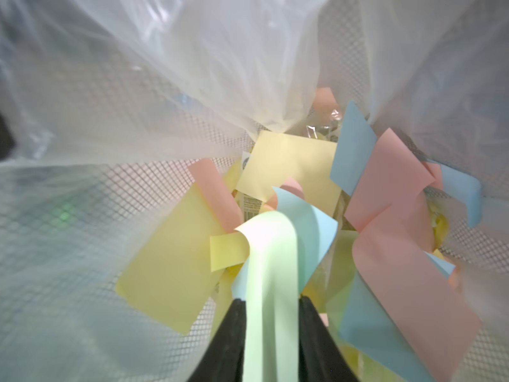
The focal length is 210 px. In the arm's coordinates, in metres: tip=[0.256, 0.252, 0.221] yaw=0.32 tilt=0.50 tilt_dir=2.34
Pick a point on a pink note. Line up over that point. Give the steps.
Pink note: at (221, 202)
Going straight down, the gripper lands at: (269, 308)
Error right in the picture ≈ -0.048 m
Error up in the picture ≈ 0.038 m
Picture right, in the arm's axes = (cos(yaw), sin(yaw)) = (cos(0.32), sin(0.32)) = (0.949, 0.315)
Picture up, in the arm's axes = (-sin(yaw), cos(yaw)) = (-0.315, 0.949)
Move = error right × picture right + error up × picture up = -0.048 × (0.949, 0.315) + 0.038 × (-0.315, 0.949) = (-0.058, 0.021) m
Target = tip + move = (0.256, 0.252) + (-0.058, 0.021) = (0.198, 0.273) m
Distance to move = √((-0.058)² + 0.021²) = 0.062 m
Lined up before the move (within 0.02 m)? 0.062 ≥ 0.02, so no
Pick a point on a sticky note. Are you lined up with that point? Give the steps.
Sticky note: at (359, 138)
Going straight down, the gripper lands at: (269, 308)
Error right in the picture ≈ 0.045 m
Error up in the picture ≈ 0.079 m
Picture right, in the arm's axes = (cos(yaw), sin(yaw)) = (cos(0.32), sin(0.32)) = (0.949, 0.315)
Picture up, in the arm's axes = (-sin(yaw), cos(yaw)) = (-0.315, 0.949)
Move = error right × picture right + error up × picture up = 0.045 × (0.949, 0.315) + 0.079 × (-0.315, 0.949) = (0.018, 0.089) m
Target = tip + move = (0.256, 0.252) + (0.018, 0.089) = (0.274, 0.341) m
Distance to move = √(0.018² + 0.089²) = 0.091 m
Lined up (within 0.02 m)? 0.091 ≥ 0.02, so no
